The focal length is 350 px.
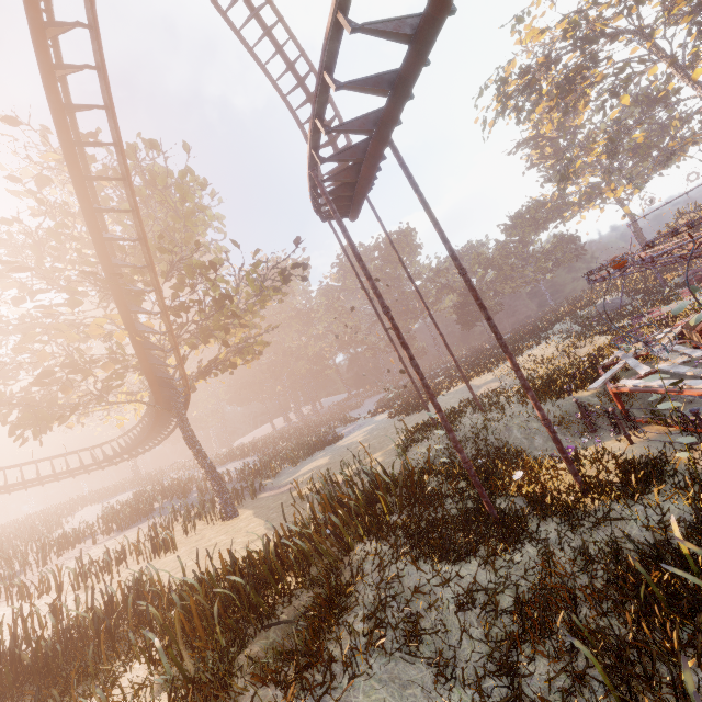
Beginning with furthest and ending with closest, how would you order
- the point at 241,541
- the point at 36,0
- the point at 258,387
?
the point at 258,387 → the point at 241,541 → the point at 36,0

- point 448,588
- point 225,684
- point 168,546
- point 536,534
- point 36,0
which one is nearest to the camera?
point 225,684

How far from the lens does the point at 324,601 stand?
5988mm

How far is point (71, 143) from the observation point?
33.4 feet

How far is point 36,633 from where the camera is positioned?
9.73 m

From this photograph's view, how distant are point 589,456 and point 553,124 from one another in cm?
6279

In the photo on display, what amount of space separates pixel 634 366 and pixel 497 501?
635 cm

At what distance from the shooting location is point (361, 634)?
17.8 feet

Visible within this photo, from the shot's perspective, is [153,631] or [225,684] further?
[153,631]

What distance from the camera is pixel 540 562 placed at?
6613 mm

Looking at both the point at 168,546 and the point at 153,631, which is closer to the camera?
the point at 153,631

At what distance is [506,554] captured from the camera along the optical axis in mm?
6906

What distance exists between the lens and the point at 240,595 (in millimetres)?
8367

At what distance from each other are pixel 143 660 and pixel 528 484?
10.1m

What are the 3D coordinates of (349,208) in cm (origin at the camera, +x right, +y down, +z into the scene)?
(-5, -470, 1161)

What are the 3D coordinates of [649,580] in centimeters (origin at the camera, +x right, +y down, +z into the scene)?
(392, 302, 461)

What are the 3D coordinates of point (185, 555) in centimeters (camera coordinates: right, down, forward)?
(-646, 801, 1374)

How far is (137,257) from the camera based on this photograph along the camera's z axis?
16.2 m

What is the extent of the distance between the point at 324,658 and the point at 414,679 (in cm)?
130

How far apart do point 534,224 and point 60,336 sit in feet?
213

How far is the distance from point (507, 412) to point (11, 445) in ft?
293

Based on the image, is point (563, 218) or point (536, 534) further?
point (563, 218)

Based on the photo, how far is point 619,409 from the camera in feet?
36.0
